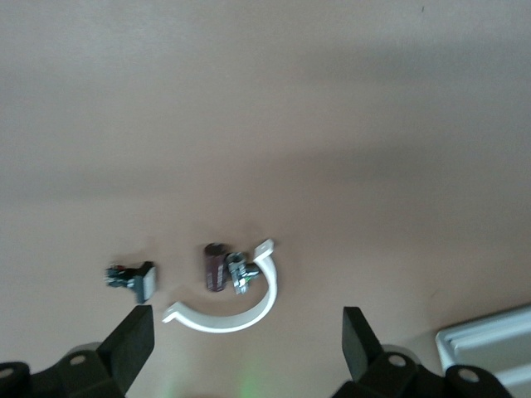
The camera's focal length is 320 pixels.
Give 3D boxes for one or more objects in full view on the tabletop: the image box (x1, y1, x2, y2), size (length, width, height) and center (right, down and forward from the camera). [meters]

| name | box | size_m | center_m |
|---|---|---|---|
| dark brown cylinder | [204, 243, 227, 292] | [0.060, 0.029, 0.026] | [-0.065, 0.090, 0.429] |
| white curved plastic part | [163, 239, 278, 333] | [0.195, 0.097, 0.025] | [-0.042, 0.140, 0.455] |

